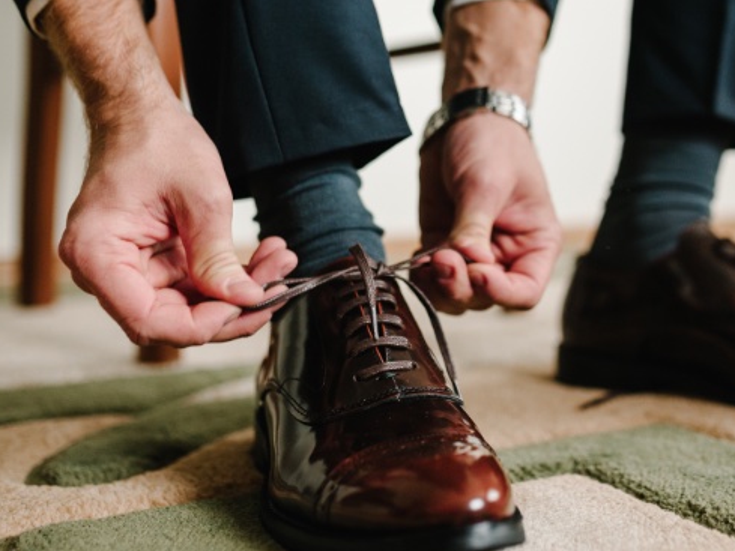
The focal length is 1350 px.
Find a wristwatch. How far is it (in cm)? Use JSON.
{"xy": [477, 105], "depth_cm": 87.1}
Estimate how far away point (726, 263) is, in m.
0.968
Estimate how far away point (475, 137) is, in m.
0.849
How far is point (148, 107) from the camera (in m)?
0.754
